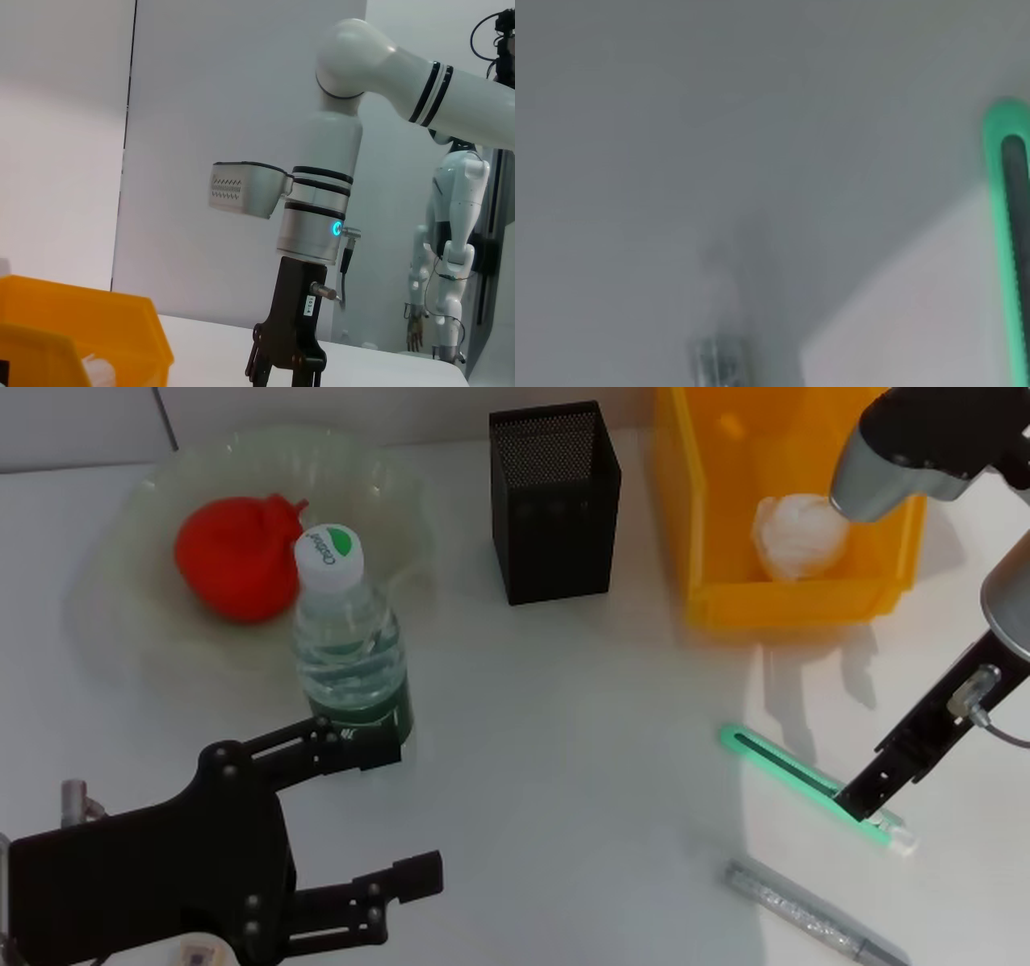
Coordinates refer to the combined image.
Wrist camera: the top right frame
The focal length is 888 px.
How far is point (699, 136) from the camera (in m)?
0.24
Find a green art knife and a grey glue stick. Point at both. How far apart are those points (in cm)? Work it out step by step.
Green art knife: pixel (1029, 280), depth ≈ 22.9 cm
Grey glue stick: pixel (721, 375), depth ≈ 22.6 cm
Difference across the image ≈ 8.1 cm
Depth difference = 22.9 - 22.6 = 0.3 cm
Distance = sqrt(difference across the image^2 + depth difference^2) = sqrt(8.1^2 + 0.3^2) = 8.1 cm
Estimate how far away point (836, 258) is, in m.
0.24
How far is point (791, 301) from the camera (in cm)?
23.5
